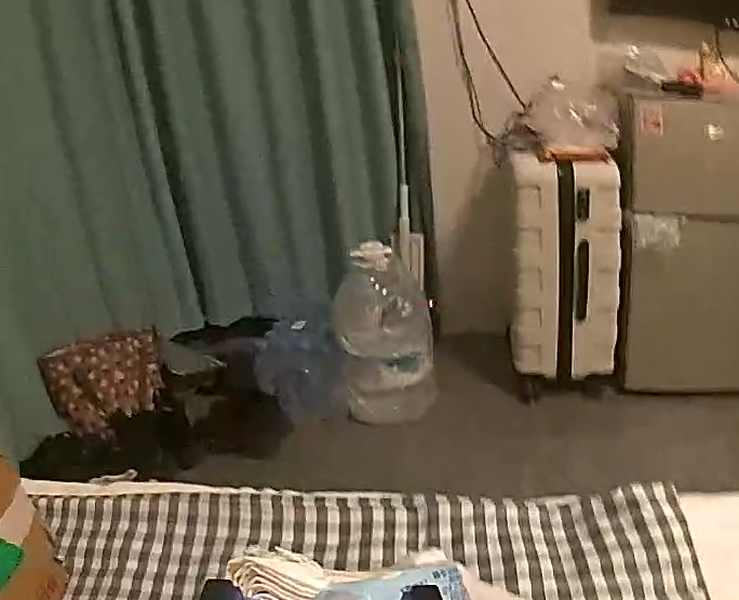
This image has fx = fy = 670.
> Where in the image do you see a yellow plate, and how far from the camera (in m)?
not in view
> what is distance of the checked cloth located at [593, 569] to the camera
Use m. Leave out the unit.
0.43
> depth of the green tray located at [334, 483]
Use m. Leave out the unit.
green tray not found
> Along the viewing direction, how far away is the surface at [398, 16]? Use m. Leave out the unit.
1.79
